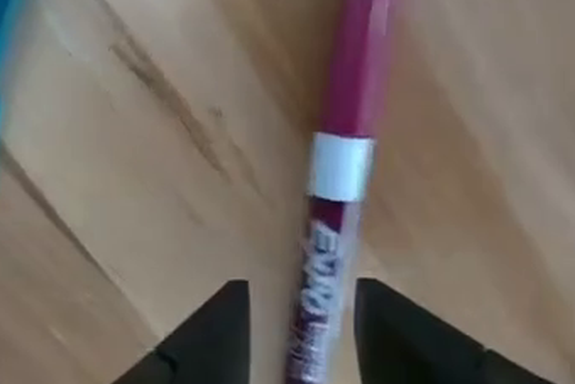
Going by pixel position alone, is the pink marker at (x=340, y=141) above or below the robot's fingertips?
above
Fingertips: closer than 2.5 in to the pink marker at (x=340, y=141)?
yes
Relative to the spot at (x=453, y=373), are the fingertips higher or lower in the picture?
higher
